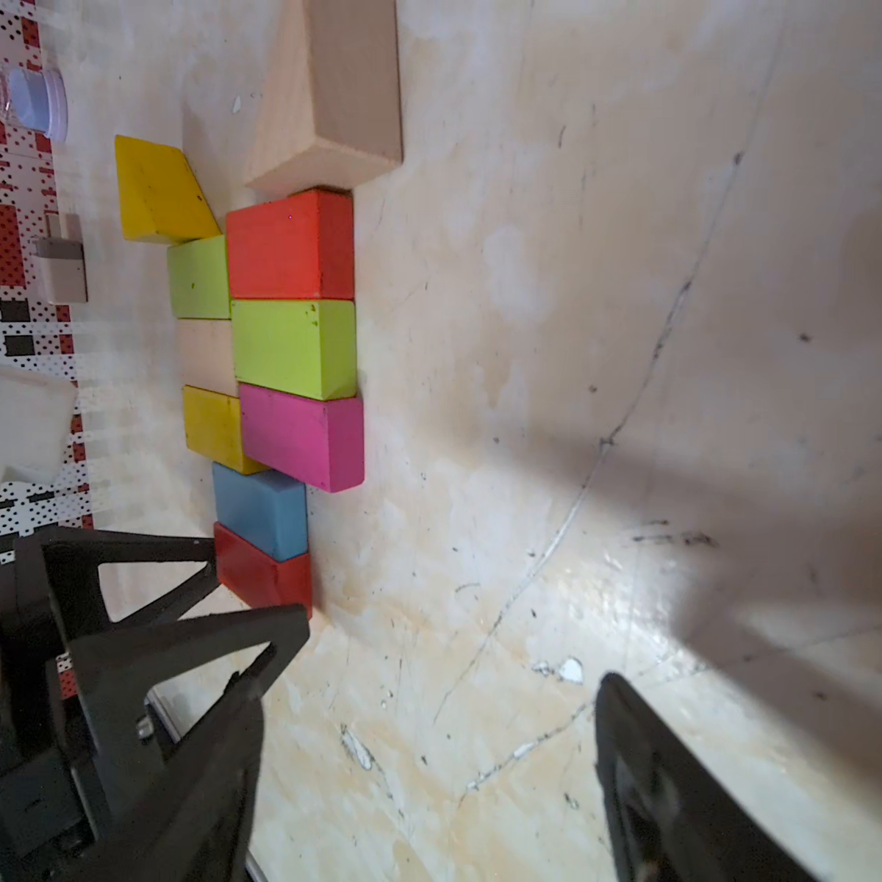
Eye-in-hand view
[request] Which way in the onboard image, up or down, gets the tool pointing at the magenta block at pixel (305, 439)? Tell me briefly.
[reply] Shift up, then it points at the magenta block at pixel (305, 439).
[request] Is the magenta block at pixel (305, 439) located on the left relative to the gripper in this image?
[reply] Yes
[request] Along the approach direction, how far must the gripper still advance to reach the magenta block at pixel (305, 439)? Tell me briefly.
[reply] 88 millimetres more.
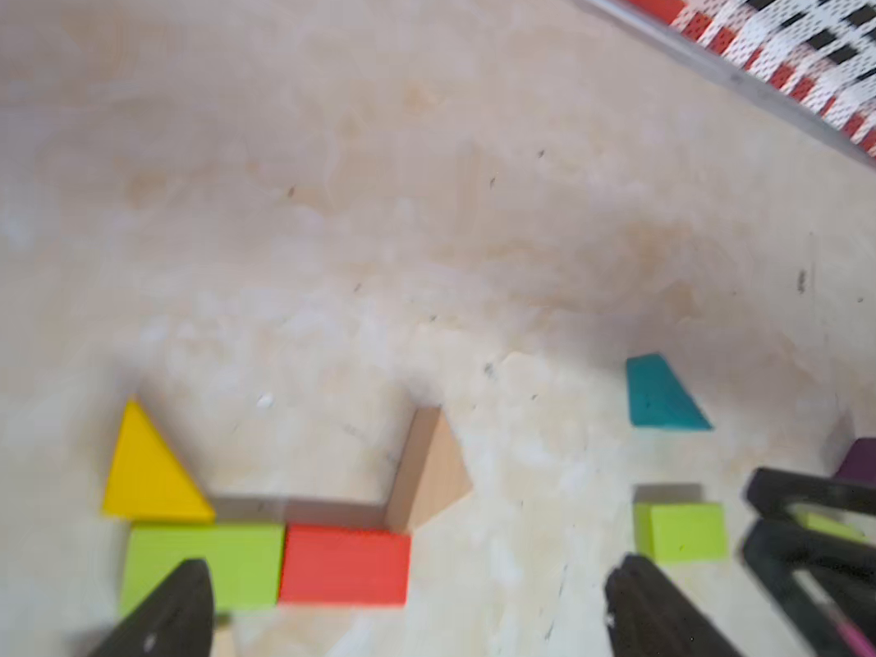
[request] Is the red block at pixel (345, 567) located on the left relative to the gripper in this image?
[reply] Yes
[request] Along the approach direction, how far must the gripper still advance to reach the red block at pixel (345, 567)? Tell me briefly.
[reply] 102 millimetres more.
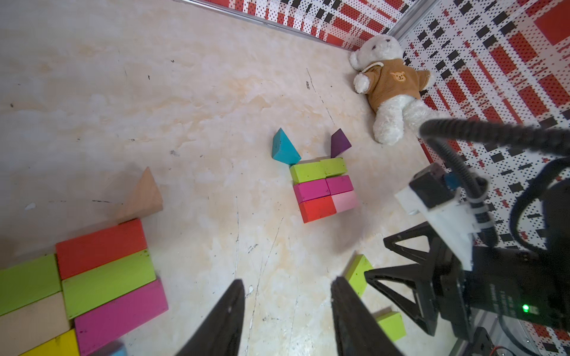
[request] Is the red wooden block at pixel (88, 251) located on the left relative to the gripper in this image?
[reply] Yes
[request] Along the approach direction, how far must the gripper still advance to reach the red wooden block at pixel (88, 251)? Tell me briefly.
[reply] 67 millimetres more.
